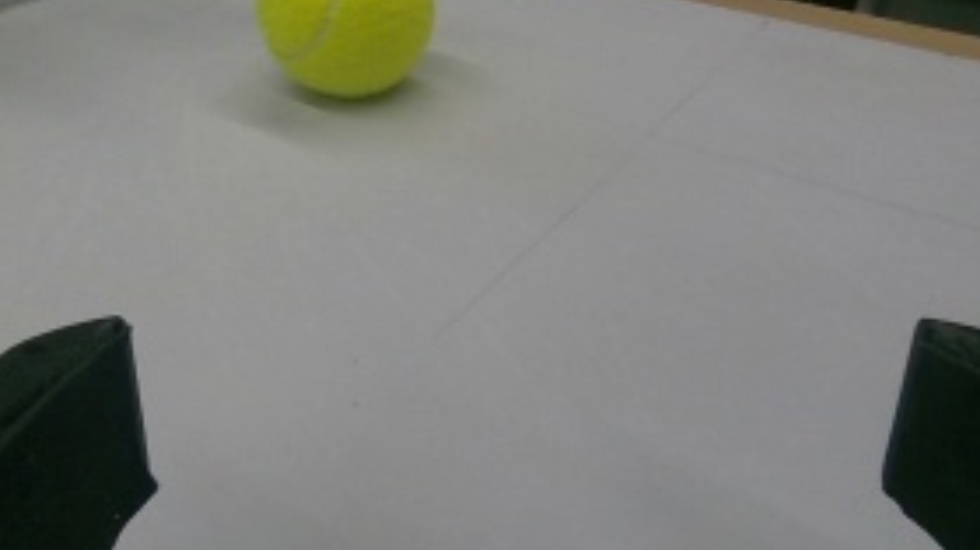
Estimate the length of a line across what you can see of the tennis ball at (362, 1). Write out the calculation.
Real size ≈ 6.2 cm
Edge pixels: (257, 1), (432, 1)
Size in pixels = 432 - 257 = 175 px
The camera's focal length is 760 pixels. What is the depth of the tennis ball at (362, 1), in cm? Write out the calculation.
Depth = focal length * real size / size in pixels = 760 * 6.2 / 175 = 26.9 cm
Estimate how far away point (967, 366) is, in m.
0.079
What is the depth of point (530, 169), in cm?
25.8
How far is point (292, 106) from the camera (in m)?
0.293
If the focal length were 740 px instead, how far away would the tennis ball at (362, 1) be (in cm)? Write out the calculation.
Depth = focal length * real size / size in pixels = 740 * 6.2 / 175 = 26.2 cm
